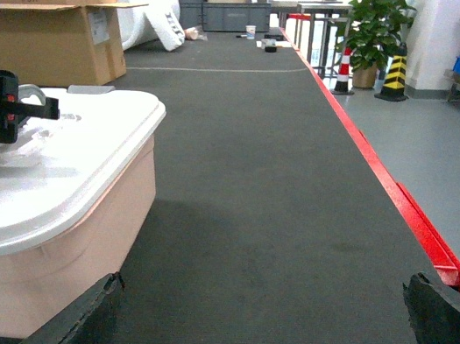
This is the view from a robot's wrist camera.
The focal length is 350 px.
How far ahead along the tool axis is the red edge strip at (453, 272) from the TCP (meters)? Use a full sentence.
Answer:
The red edge strip at (453, 272) lies ahead of the gripper tips, along the gripper axis, by 0.259 m.
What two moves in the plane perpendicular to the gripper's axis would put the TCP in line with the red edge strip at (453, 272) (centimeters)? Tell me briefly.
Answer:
Move the gripper 26.3 cm right and 22.1 cm down.
